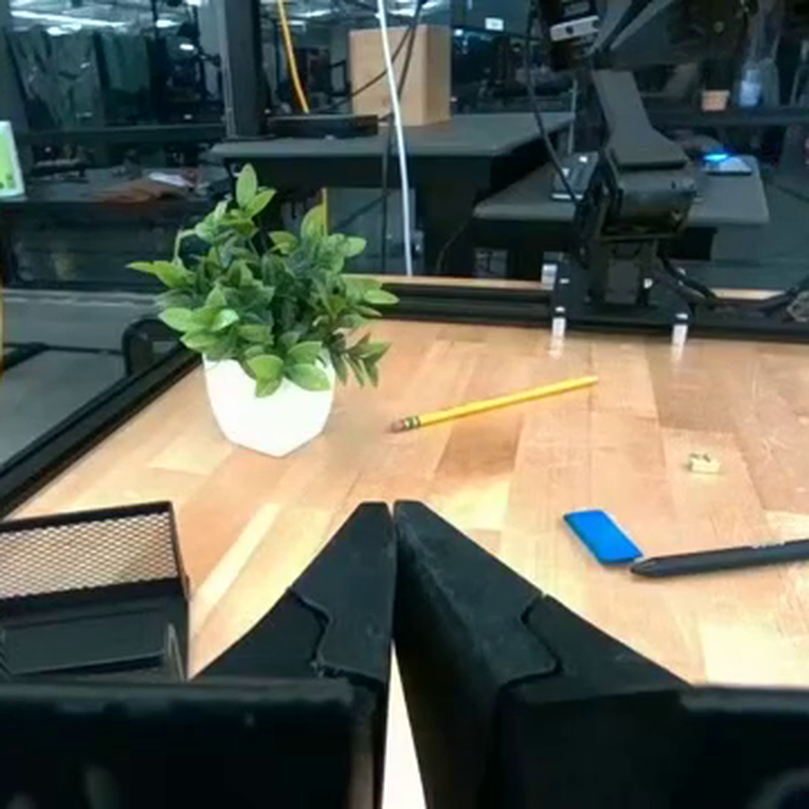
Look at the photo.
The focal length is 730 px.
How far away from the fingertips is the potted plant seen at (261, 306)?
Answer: About 35.8 centimetres from the potted plant seen at (261, 306).
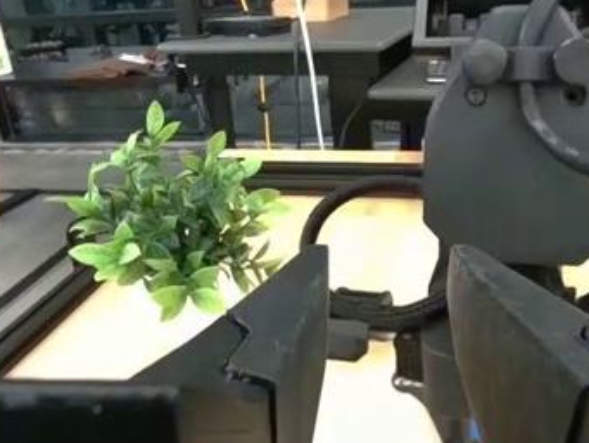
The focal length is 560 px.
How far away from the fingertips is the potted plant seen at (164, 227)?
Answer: About 31.4 centimetres from the potted plant seen at (164, 227).
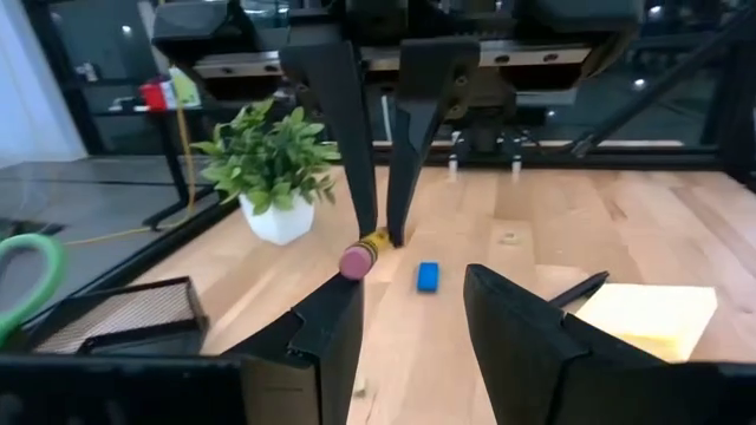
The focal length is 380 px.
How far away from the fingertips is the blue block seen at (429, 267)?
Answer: About 29.0 centimetres from the blue block seen at (429, 267).
